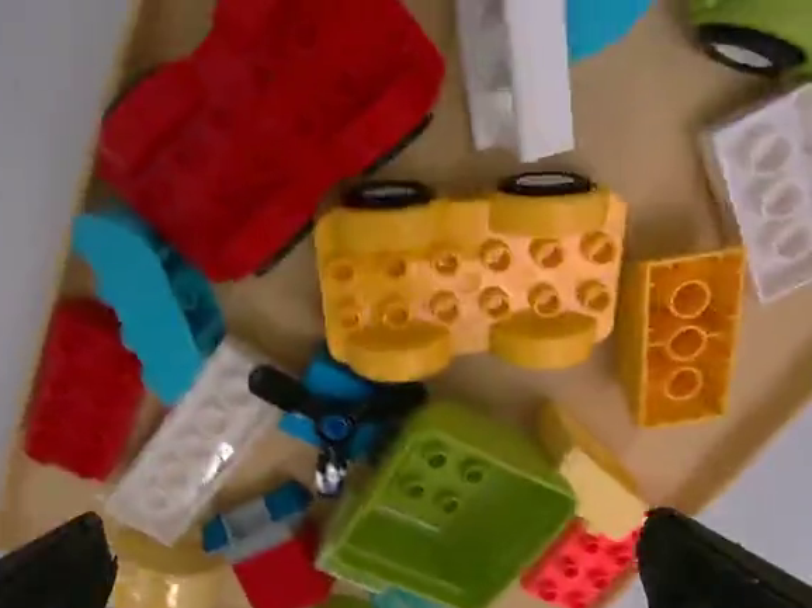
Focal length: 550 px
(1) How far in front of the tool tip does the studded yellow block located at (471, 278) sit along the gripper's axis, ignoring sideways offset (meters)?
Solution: 0.094 m.
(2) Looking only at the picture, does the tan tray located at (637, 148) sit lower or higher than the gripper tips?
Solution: Higher.
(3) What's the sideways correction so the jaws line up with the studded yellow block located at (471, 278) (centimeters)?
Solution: Right by 3.0 cm.
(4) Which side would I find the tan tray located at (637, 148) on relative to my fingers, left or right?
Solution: Right.
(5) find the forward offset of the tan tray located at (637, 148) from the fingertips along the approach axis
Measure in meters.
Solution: 0.120 m.
